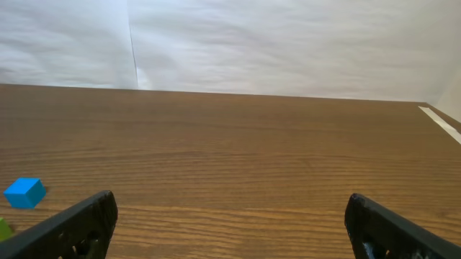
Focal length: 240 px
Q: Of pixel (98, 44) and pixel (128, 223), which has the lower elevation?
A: pixel (128, 223)
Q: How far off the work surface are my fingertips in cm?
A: around 18 cm
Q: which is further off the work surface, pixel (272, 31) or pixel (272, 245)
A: pixel (272, 31)
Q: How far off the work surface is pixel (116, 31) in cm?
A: around 15 cm
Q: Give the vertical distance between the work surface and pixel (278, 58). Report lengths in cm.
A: around 10 cm
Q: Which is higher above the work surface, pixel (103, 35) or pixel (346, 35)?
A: pixel (346, 35)
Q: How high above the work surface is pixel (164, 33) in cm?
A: around 15 cm
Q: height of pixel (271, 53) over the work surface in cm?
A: around 11 cm
